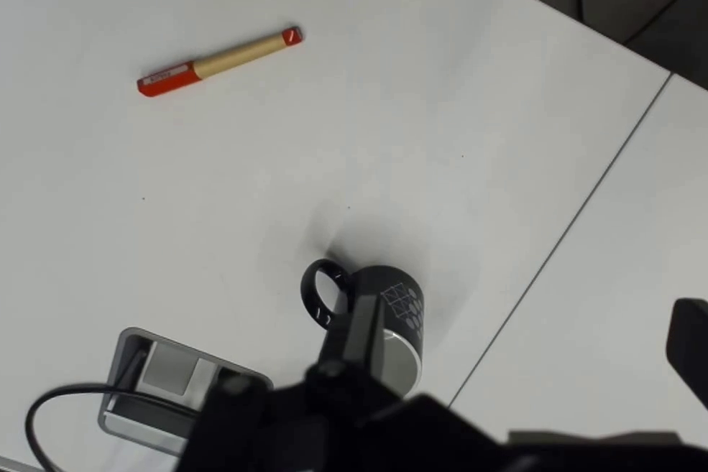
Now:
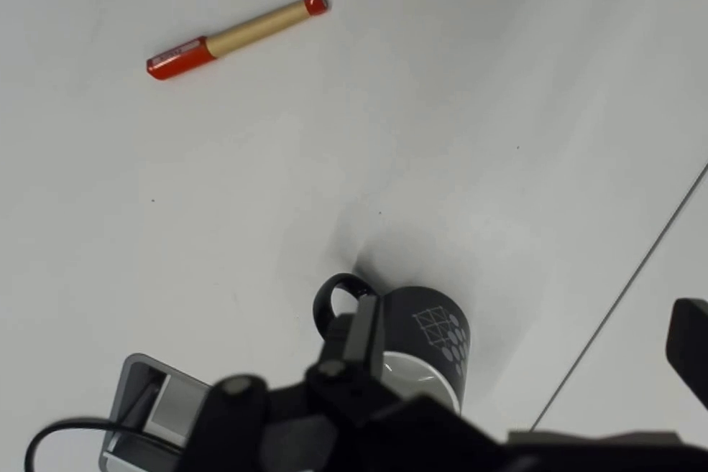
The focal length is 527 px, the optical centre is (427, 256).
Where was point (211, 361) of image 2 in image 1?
[203, 335]
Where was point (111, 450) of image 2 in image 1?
[110, 409]
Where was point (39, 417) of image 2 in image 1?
[38, 385]
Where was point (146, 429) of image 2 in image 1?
[138, 388]
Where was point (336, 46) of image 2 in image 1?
[309, 71]
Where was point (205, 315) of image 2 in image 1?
[195, 293]
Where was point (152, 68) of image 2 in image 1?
[142, 87]
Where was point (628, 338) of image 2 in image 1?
[546, 300]
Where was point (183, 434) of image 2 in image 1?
[177, 392]
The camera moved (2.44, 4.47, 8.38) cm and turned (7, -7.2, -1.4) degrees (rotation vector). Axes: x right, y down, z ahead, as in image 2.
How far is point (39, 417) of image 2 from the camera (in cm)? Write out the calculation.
Same point in image 1: (38, 385)
Lens distortion: small
Without the rotation = (38, 385) rotated by (-7, 7.2, 1.4) degrees = (117, 434)
Shift in x = 117 - 39 = 78 px
Pixels from centre = 117 - 427 = -310 px
Depth = (focal length × move right - pixels from centre × move ahead) / shift = (527 × 2.44 - (-310) × 8.38) / 78 = (1285.88 - (-2597.8)) / 78 = 3883.68 / 78 = 49.8 cm
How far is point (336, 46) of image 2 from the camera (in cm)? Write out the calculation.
Same point in image 1: (309, 71)
Lens distortion: small
Without the rotation = (309, 71) rotated by (-7, 7.2, 1.4) degrees = (383, 142)
Shift in y = 142 - 46 = 96 px
Pixels from centre = 142 - 256 = -114 px
Depth = (focal length × move down - pixels from centre × move ahead) / shift = (527 × 4.47 - (-114) × 8.38) / 96 = (2355.69 - (-955.32)) / 96 = 3311.01 / 96 = 34.5 cm
